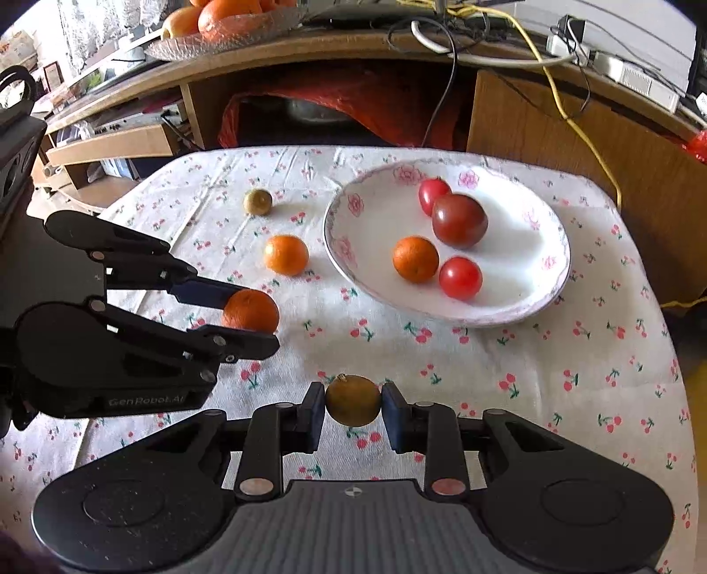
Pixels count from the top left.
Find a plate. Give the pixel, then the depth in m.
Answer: (546, 283), 0.182m
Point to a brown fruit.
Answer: (352, 400)
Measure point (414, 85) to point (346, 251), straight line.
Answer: approximately 0.356m
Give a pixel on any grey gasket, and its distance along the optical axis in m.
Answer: not in the image
